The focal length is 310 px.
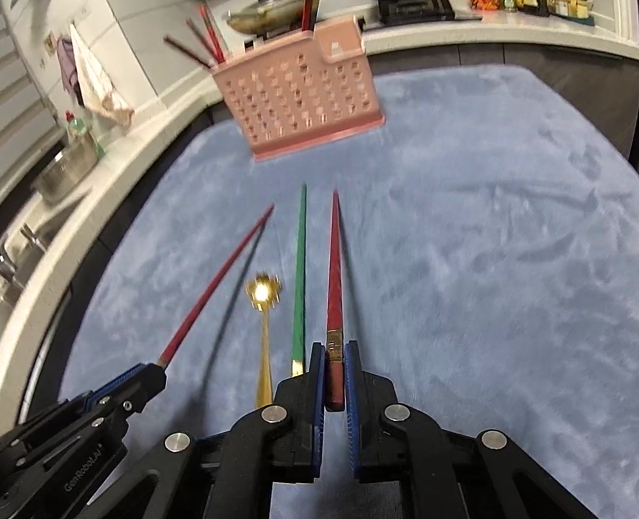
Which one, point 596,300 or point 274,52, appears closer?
point 596,300

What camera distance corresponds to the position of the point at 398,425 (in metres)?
0.067

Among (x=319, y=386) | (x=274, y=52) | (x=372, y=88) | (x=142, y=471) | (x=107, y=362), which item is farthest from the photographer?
(x=372, y=88)

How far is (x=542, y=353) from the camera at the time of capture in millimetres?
145

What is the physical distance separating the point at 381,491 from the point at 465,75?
0.561m

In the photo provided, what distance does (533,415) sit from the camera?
126mm

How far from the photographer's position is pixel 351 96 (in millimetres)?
342

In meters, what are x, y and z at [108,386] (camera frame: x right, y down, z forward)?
(-0.120, 0.069, 0.135)

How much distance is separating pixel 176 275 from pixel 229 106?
0.220 meters

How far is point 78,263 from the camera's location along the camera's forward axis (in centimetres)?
39.9

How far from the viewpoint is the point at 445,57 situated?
59.6 cm

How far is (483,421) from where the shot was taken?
0.137 metres

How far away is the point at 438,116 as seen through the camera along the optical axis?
0.348m

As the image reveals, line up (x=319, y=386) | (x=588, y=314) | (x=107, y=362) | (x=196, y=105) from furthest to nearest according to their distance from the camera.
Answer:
(x=196, y=105) > (x=107, y=362) > (x=588, y=314) > (x=319, y=386)

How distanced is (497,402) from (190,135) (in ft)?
2.656

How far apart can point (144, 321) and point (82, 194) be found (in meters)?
0.490

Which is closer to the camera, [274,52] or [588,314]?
[588,314]

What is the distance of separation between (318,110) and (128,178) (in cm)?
40.3

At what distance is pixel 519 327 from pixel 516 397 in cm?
4.6

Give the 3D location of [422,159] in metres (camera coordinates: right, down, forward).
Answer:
(0.105, -0.105, 0.299)

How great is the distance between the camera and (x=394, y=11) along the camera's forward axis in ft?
2.382

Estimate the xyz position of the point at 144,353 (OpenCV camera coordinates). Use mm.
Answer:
(-170, 87, 258)

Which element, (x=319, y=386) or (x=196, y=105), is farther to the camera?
(x=196, y=105)
